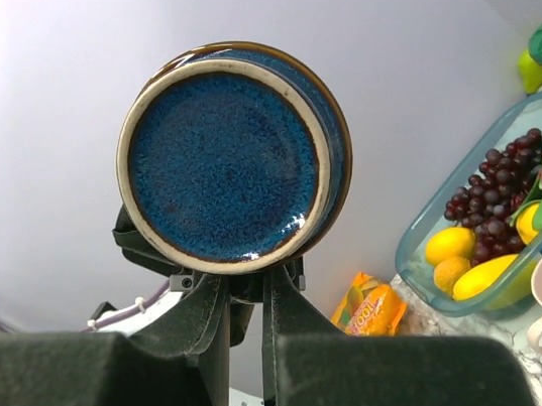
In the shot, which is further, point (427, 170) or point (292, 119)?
point (427, 170)

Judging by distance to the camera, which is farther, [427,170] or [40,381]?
[427,170]

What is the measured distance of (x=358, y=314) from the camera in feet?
2.271

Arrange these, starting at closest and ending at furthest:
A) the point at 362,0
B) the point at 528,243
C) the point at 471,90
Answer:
the point at 528,243 < the point at 362,0 < the point at 471,90

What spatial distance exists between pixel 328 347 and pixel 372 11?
81.0 centimetres

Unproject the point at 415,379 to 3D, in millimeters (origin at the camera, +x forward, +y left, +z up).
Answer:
(31, -12, -14)

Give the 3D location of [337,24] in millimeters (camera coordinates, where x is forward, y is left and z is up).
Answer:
(732, -122, 327)

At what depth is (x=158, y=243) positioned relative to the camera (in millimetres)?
99

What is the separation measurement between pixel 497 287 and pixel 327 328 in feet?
1.514

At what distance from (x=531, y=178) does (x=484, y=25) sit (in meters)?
0.370

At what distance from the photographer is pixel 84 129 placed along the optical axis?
0.693m

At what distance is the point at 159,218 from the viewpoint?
10.0cm

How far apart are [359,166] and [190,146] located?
2.342ft

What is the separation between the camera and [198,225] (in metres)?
0.100

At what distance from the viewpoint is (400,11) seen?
745mm

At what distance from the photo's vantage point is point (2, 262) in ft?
2.323

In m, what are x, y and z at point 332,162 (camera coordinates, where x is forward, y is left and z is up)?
(0.094, -0.014, 0.009)

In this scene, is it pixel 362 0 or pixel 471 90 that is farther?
pixel 471 90

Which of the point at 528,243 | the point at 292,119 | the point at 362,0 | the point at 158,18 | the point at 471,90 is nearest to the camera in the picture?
the point at 292,119

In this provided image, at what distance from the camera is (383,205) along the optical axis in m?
0.801

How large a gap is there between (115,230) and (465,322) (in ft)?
1.672

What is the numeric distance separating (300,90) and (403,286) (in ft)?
2.399

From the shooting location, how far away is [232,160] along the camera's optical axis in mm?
96
